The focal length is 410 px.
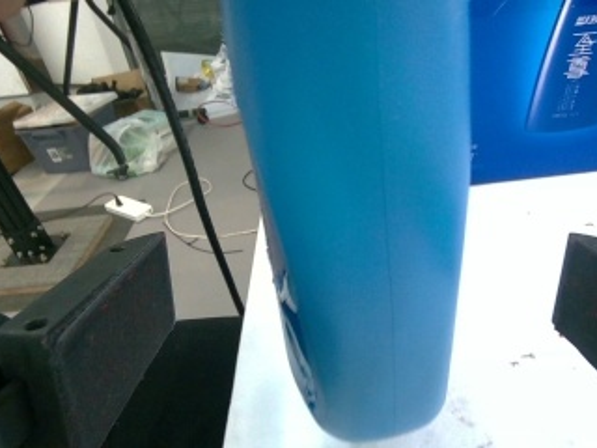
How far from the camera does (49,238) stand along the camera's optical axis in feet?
5.36

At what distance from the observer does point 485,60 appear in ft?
0.98

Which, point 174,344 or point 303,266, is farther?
point 174,344

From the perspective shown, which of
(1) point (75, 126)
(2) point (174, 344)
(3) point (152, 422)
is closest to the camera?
(3) point (152, 422)

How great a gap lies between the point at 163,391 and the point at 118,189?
1829 millimetres

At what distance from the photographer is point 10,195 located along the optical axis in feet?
4.89

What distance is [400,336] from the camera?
4.15 inches

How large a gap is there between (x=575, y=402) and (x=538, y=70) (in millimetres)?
242

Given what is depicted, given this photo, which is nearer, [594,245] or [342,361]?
[594,245]

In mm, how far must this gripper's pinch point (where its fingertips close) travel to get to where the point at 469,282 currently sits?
184

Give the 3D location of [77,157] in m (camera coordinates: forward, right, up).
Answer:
(2.226, -1.171, 0.353)

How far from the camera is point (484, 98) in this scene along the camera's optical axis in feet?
1.03

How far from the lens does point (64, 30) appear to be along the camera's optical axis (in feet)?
9.56

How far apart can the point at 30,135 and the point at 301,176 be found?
255.8 centimetres

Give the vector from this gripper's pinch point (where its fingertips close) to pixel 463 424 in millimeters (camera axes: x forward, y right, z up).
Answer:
(78, 63, -90)

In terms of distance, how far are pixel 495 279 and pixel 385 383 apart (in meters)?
0.18

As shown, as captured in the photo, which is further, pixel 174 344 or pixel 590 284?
pixel 174 344

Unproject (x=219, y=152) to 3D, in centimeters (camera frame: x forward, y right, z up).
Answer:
(222.0, -42.3, 38.8)

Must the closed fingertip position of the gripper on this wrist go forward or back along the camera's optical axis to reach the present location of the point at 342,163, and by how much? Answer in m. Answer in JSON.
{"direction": "back", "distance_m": 0.021}

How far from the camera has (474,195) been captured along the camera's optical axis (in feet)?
1.14

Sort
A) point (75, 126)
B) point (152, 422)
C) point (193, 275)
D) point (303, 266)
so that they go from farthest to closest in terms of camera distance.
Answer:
point (75, 126) → point (193, 275) → point (152, 422) → point (303, 266)

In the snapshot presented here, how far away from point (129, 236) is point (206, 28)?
7.058ft

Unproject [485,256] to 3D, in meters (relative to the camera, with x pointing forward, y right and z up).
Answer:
(0.282, 0.134, -0.023)

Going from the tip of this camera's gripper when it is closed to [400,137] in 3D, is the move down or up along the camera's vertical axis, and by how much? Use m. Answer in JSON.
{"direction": "up", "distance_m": 0.025}

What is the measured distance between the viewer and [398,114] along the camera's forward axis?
86mm

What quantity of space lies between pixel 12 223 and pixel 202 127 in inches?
50.73

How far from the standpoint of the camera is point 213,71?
302.9cm
